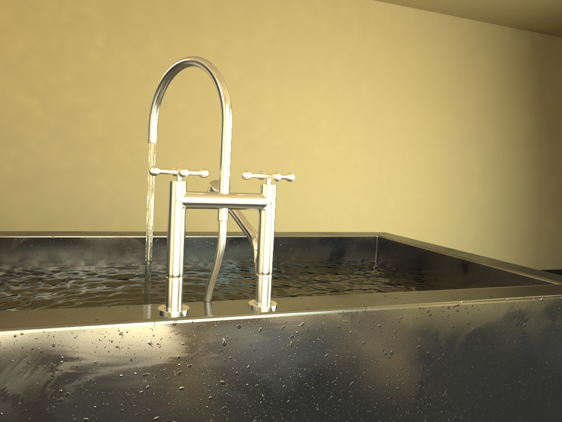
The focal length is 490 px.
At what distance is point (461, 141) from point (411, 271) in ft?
12.1

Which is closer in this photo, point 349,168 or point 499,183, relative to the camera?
point 349,168

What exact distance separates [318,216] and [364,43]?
171 cm

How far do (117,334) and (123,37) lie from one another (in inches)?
142

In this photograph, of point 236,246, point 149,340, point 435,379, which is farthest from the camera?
point 236,246

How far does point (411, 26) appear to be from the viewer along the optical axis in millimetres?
4799

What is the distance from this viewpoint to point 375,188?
480cm

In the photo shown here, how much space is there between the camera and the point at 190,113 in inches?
162

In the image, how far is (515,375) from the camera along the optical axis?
1081mm

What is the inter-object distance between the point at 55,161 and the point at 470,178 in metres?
4.03

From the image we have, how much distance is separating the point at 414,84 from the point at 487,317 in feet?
13.7

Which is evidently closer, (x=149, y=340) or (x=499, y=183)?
(x=149, y=340)

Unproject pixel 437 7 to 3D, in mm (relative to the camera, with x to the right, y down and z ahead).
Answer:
(1529, -1906, 4748)

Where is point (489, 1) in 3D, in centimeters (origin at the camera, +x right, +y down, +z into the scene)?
(193, -187, 450)

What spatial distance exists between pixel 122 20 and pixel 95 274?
9.54 feet

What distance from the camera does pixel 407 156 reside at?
4.90 m

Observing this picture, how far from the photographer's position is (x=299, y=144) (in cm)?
448

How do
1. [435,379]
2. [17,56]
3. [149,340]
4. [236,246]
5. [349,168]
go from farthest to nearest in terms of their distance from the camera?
[349,168] → [17,56] → [236,246] → [435,379] → [149,340]

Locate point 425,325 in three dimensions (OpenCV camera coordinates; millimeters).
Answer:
(292, 245, 983)

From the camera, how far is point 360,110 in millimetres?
4671

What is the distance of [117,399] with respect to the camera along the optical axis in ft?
2.55

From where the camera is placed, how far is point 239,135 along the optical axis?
4271 millimetres

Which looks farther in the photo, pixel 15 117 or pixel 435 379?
pixel 15 117
